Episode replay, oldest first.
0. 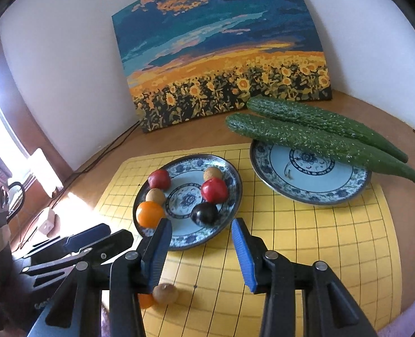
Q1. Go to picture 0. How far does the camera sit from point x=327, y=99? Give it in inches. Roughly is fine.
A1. Measured from the camera, point x=327, y=99 is 12 inches away.

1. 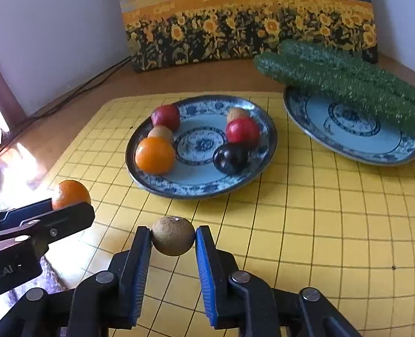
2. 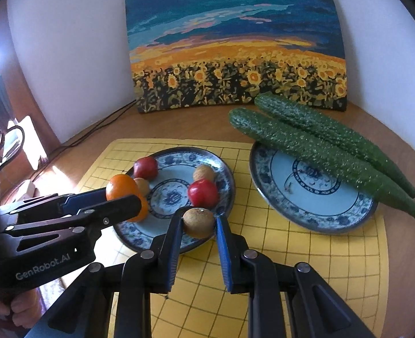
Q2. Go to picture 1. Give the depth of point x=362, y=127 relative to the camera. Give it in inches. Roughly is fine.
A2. Measured from the camera, point x=362, y=127 is 8 inches away.

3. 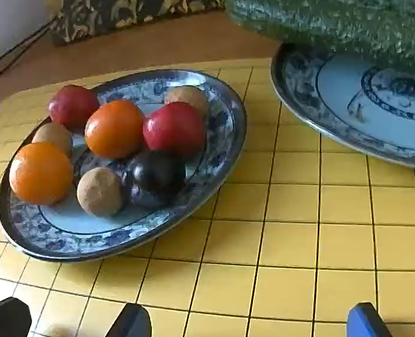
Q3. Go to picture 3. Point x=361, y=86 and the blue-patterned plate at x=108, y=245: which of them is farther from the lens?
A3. Of point x=361, y=86 and the blue-patterned plate at x=108, y=245, the one sitting further away is point x=361, y=86.

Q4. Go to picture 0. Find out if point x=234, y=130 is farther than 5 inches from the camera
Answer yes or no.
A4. Yes.

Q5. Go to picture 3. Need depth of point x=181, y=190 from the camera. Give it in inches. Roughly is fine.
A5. Point x=181, y=190 is at a depth of 6 inches.

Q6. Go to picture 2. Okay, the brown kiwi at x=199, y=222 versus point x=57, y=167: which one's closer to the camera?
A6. Depth-wise, of the brown kiwi at x=199, y=222 and point x=57, y=167, the nearer is the brown kiwi at x=199, y=222.

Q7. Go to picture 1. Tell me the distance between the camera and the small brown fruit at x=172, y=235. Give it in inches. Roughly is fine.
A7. The distance from the camera to the small brown fruit at x=172, y=235 is 4 inches.

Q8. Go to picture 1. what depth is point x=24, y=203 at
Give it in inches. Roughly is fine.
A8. Point x=24, y=203 sits 9 inches from the camera.

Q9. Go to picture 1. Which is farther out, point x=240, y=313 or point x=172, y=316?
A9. Seen from the camera, of point x=240, y=313 and point x=172, y=316 the further one is point x=172, y=316.

